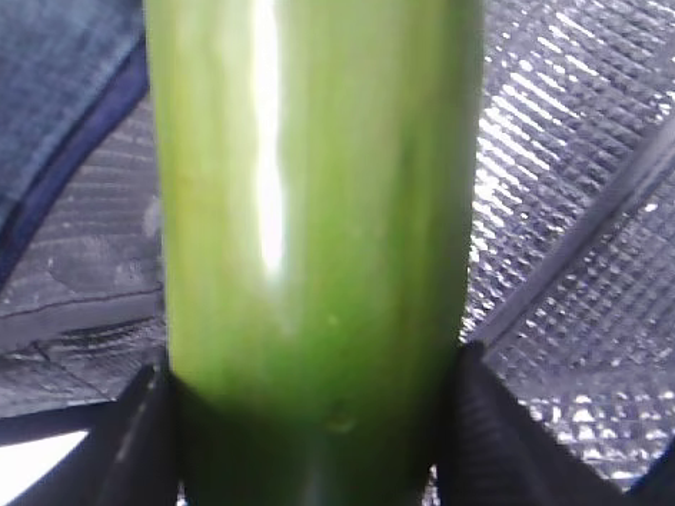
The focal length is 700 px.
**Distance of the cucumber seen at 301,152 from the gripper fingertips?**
5.1 centimeters

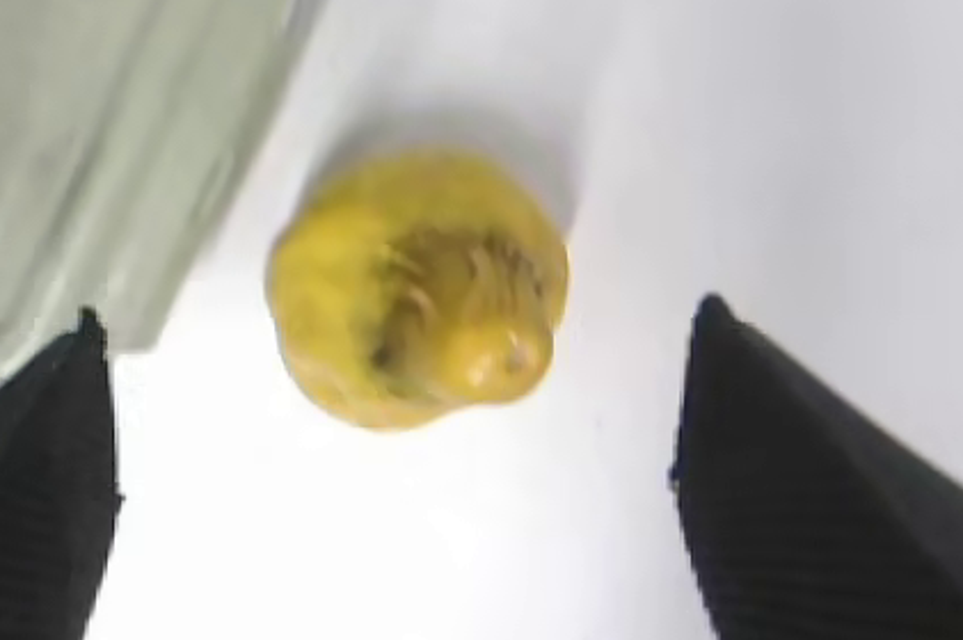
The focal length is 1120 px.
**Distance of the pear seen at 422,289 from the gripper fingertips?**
13.8 centimeters

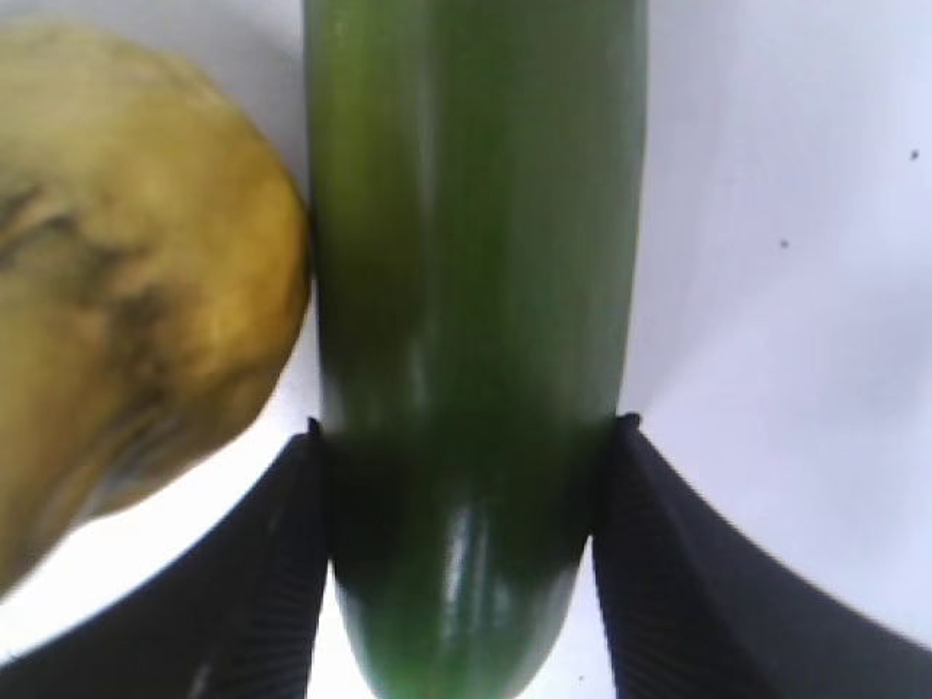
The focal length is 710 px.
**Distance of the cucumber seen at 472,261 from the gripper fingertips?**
4.6 centimeters

